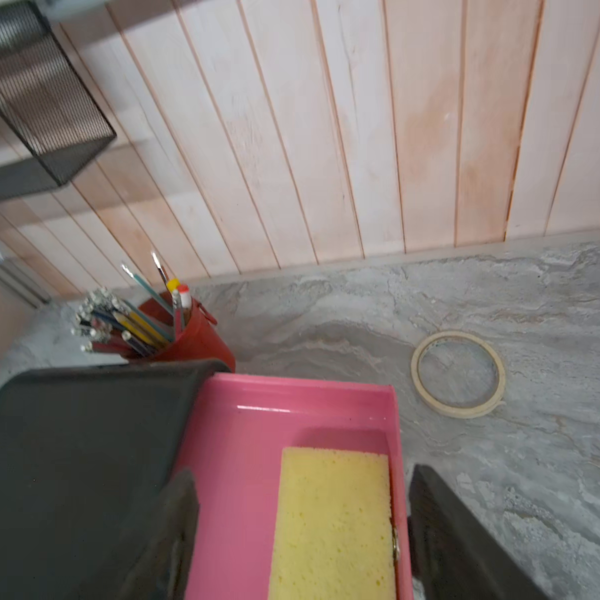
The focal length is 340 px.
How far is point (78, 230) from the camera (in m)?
0.614
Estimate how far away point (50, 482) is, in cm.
21.4
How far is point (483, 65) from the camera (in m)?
0.346
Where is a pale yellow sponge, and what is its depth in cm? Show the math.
Location: (332, 561)
Opposite edges: (276, 523), (391, 523)
Apparent span = 391 - 276 = 115 px
True span: about 6.8 cm
Depth = focal length * true span / apparent span = 340 * 6.8 / 115 = 20.1 cm
